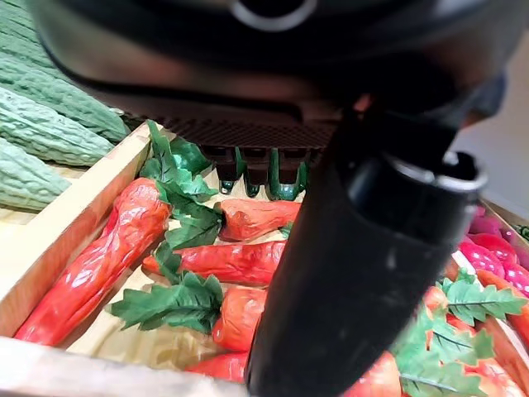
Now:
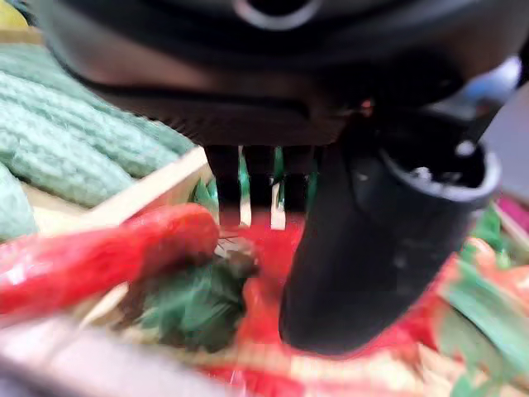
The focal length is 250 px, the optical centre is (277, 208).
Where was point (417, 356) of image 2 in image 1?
hidden
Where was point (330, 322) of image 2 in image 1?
on the gripper
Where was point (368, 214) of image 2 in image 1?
on the gripper
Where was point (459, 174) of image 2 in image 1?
on the gripper
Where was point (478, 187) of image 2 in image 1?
on the gripper
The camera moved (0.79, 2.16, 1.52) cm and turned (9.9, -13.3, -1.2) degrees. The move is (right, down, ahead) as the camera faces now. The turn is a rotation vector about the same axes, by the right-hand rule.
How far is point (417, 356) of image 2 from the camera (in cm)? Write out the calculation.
Match in image 1: hidden, so can't triangulate
Depth by eye ≈ 13.7 cm
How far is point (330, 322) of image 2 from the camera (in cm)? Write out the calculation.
Match in image 1: it moves with the camera, so can't triangulate
Depth by eye ≈ 7.1 cm
